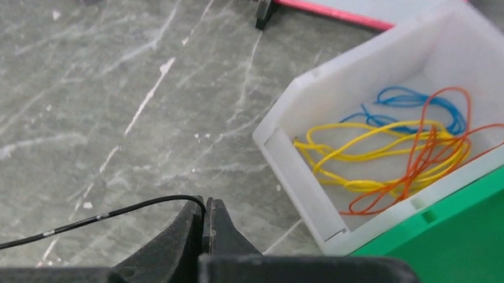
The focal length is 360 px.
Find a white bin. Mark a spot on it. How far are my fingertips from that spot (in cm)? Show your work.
Where the fingertips would meet: pixel (207, 207), depth ≈ 14.9 cm
White bin: pixel (443, 50), depth ≈ 29.1 cm
Forward = object depth - fingertip depth = 29.1 - 14.9 = 14.2 cm
Right of the fingertips ≈ 18.5 cm
Down from the fingertips ≈ -10.8 cm
Total distance = √(forward² + right² + down²) = √(14.2² + 18.5² + (-10.8)²) = 25.7 cm
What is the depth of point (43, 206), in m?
0.350
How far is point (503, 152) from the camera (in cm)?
22.2
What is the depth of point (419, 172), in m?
0.284
